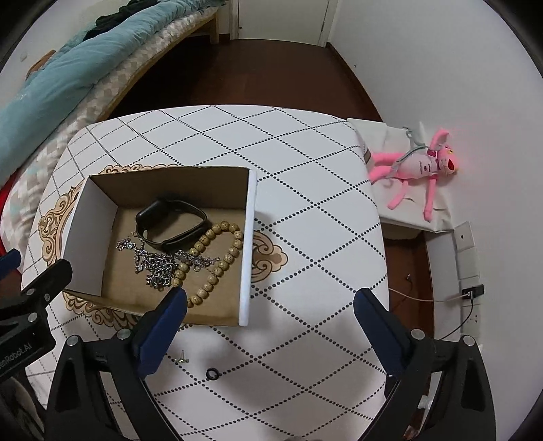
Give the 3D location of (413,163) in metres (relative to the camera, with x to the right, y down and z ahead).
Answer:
(0.458, -0.216, 0.531)

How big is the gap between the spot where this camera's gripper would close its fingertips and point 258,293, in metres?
0.07

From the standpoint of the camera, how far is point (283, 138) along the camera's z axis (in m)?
0.27

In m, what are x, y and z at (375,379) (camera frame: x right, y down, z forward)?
(0.115, 0.163, 0.165)

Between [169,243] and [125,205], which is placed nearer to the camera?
[169,243]

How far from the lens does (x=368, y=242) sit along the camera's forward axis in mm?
222

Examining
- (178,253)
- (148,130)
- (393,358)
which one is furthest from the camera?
(148,130)

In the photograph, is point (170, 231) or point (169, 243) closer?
point (169, 243)

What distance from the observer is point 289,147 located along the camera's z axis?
10.32 inches

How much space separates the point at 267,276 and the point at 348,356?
0.12 m

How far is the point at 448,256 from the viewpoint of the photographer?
50.8cm

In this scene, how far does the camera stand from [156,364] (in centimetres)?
6.4

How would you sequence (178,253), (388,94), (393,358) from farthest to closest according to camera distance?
1. (388,94)
2. (178,253)
3. (393,358)

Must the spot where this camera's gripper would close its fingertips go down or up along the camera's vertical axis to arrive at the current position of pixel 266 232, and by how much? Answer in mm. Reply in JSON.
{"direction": "up", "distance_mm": 35}

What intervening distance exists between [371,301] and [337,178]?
0.635 feet

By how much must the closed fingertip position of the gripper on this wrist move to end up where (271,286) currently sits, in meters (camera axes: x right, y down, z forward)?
(0.000, 0.017, 0.069)

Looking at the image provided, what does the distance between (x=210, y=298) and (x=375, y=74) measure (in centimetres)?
132.3

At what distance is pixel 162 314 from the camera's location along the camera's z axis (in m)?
0.08

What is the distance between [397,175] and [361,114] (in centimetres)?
66.5

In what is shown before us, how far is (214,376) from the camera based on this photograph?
0.525 ft

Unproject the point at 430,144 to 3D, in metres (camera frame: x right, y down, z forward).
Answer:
(0.526, -0.283, 0.491)

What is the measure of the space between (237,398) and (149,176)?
22.5 cm

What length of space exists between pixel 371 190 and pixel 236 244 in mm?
185

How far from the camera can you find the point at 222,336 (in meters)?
0.18

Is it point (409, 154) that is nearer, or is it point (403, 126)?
point (409, 154)

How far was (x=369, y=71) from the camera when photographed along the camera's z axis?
0.88 m

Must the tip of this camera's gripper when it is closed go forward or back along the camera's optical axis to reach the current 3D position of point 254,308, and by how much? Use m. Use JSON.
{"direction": "forward", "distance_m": 0.060}
